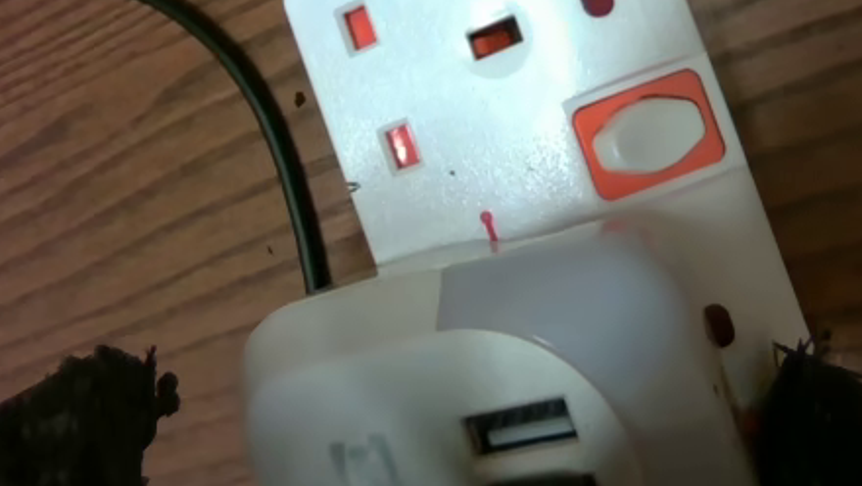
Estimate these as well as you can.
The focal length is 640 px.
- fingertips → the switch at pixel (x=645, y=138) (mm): 47
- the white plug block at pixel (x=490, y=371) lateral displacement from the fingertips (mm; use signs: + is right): 3
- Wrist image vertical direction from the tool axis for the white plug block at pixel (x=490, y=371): up
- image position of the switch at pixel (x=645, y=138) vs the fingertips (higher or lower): higher
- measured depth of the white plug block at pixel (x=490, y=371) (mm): 74
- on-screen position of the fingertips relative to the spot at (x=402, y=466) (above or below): above
